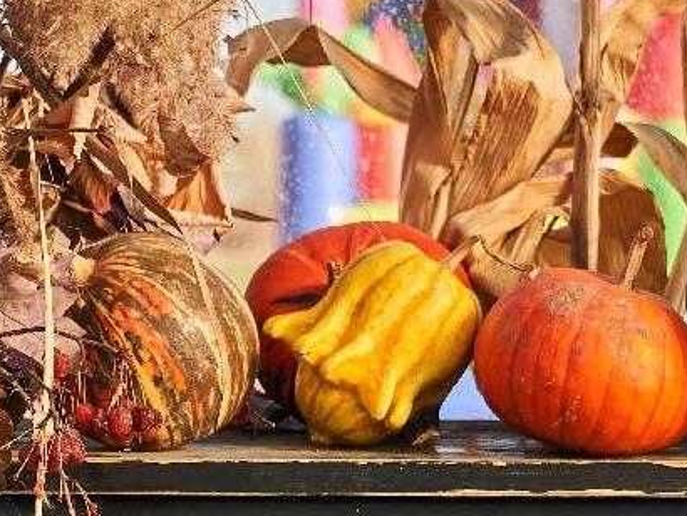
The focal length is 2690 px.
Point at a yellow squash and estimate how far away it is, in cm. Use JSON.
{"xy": [379, 344], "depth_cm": 186.0}
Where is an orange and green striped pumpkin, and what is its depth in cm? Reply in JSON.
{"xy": [170, 332], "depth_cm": 181.1}
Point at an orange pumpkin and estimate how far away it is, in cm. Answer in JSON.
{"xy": [590, 362], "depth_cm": 178.2}
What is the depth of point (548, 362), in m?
1.802
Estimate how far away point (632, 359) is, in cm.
178.8
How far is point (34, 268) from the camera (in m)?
1.788
